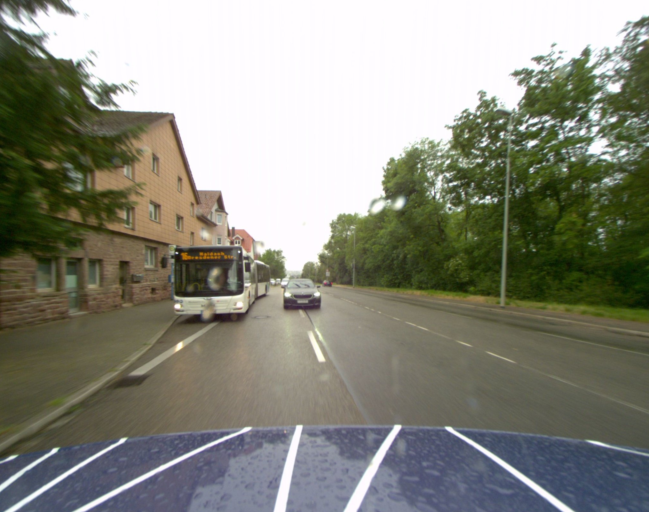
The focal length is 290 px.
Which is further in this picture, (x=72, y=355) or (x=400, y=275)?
(x=400, y=275)

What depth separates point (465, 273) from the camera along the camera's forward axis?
992 inches

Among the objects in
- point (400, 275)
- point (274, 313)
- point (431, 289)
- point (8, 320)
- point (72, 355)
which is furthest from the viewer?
point (400, 275)

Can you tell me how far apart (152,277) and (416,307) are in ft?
48.5

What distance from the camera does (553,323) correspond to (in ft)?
38.6

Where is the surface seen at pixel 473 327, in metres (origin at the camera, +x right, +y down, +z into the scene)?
(4.76, 2.34, 9.70)

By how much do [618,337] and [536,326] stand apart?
1941 millimetres

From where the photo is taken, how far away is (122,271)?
43.3ft

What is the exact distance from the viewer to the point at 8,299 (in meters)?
7.22

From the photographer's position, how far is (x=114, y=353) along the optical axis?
19.3ft

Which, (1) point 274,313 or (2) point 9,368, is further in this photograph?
(1) point 274,313

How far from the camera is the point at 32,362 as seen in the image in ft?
16.3

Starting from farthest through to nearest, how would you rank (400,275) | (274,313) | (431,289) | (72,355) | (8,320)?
(400,275), (431,289), (274,313), (8,320), (72,355)

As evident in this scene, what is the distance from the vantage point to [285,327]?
9375mm

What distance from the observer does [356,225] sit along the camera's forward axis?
6059 centimetres

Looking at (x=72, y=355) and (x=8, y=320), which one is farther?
(x=8, y=320)

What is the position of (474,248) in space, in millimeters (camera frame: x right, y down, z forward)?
(11580, -491, 23985)

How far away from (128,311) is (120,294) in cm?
85

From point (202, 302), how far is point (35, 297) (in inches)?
197

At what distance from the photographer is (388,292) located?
32.0m

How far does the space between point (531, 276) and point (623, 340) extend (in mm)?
12717

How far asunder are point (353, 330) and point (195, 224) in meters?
19.1

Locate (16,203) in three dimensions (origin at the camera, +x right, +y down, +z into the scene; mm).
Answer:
(-4307, -740, 3780)
